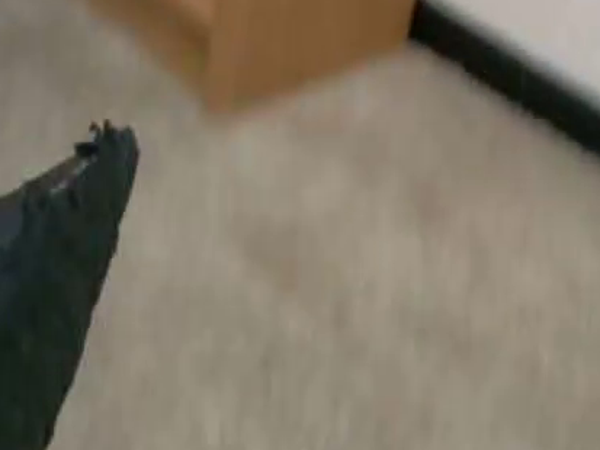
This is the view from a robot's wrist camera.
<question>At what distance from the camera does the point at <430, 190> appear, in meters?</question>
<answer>~0.618 meters</answer>
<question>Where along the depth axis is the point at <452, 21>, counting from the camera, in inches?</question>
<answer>~31.7 inches</answer>
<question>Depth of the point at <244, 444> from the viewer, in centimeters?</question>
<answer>~39.7 centimeters</answer>
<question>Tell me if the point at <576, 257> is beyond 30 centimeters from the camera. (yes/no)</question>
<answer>yes</answer>
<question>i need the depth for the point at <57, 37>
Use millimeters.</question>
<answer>~667 millimeters</answer>
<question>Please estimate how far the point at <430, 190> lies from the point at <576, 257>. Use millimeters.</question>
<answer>~132 millimeters</answer>
